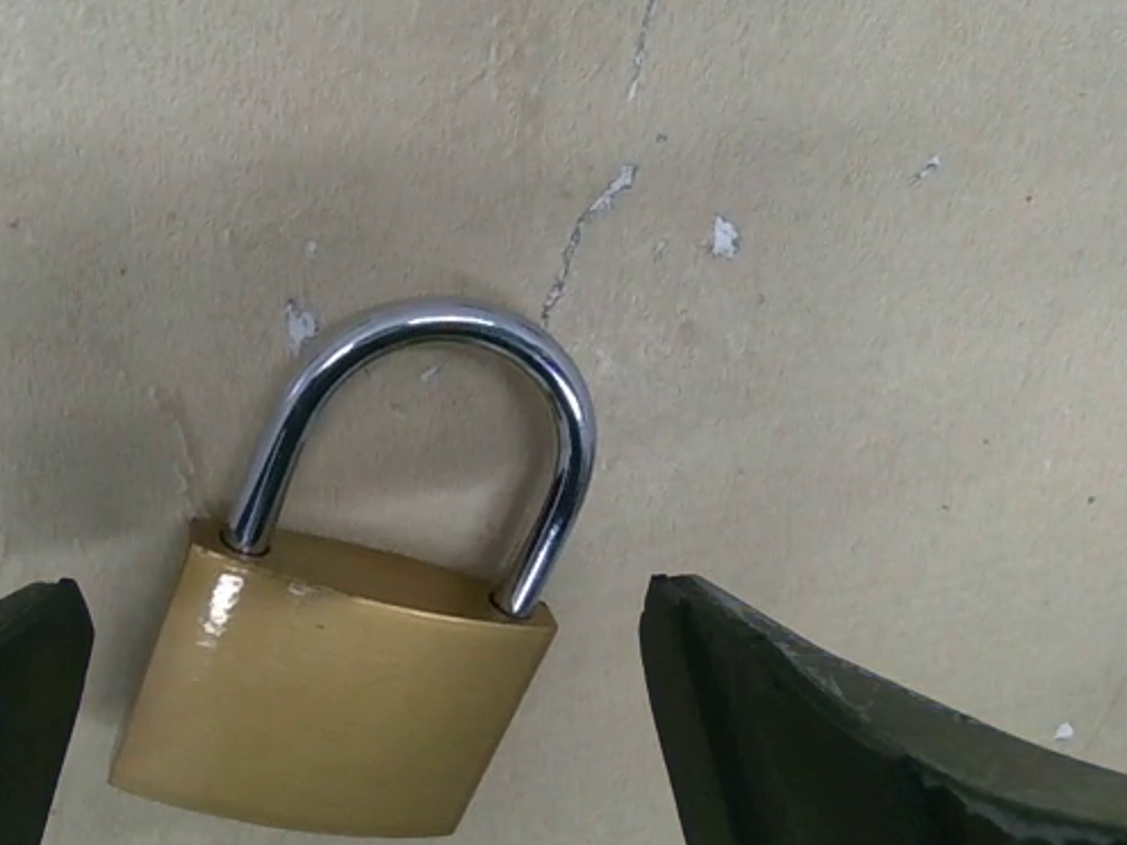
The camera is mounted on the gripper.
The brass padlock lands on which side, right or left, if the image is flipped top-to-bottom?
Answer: left
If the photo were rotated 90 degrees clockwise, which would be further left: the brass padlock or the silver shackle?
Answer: the brass padlock
